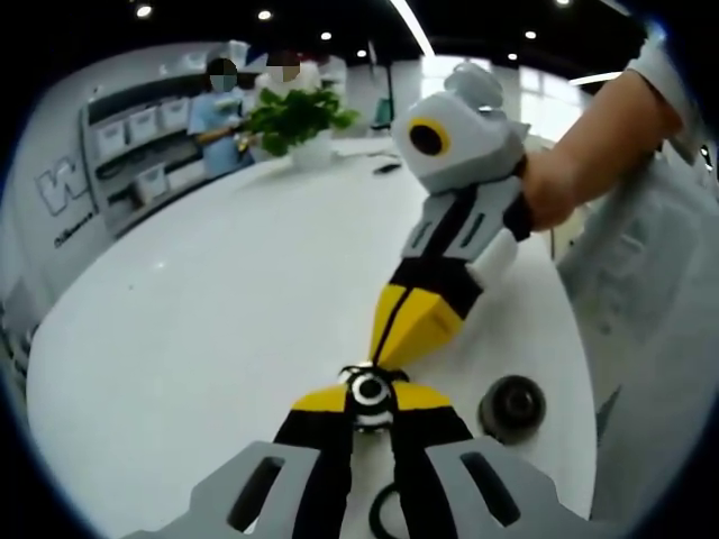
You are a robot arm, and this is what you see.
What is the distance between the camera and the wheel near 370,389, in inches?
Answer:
Maybe 4.9 in.
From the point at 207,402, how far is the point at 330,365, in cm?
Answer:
Straight line: 10.1 cm.
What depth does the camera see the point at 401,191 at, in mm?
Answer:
444 mm or so.
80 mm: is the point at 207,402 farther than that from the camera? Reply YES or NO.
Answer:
YES
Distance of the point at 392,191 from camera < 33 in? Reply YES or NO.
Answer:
YES
